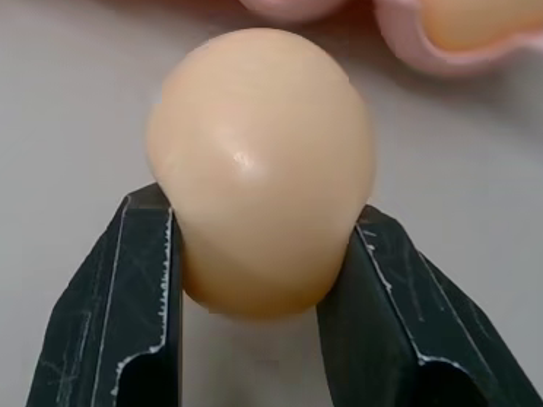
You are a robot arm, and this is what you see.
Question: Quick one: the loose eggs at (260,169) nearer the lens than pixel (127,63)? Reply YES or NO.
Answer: YES

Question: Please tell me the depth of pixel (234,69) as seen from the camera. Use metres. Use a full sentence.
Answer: The camera is separated from pixel (234,69) by 0.089 m.

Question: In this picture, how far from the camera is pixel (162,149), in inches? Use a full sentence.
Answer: From where the picture was taken, pixel (162,149) is about 3.4 in away.

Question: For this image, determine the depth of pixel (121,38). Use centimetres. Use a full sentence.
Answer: The camera sees pixel (121,38) at a depth of 16.6 cm.

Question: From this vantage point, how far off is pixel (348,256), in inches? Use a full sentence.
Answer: Measured from the camera, pixel (348,256) is 3.2 in away.

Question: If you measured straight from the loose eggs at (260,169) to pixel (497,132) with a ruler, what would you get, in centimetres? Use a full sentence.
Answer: The distance from the loose eggs at (260,169) to pixel (497,132) is 10.0 cm.

